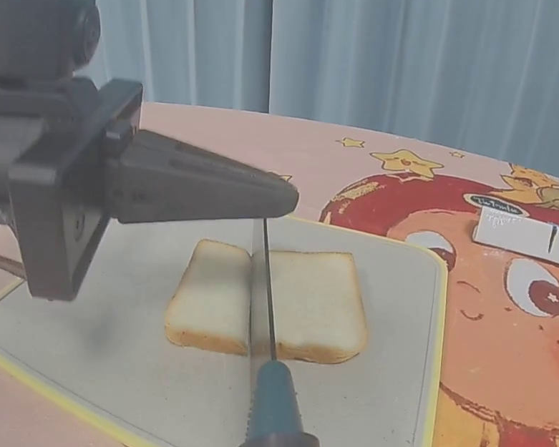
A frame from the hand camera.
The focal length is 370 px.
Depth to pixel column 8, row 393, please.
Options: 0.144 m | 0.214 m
0.144 m
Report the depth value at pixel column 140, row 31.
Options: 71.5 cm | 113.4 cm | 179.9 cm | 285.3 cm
113.4 cm
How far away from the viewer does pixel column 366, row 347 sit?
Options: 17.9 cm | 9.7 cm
17.9 cm
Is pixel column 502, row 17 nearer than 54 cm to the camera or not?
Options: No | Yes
No
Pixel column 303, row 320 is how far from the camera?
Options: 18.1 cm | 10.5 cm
18.1 cm
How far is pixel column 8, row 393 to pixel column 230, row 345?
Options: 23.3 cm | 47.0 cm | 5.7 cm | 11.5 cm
11.5 cm
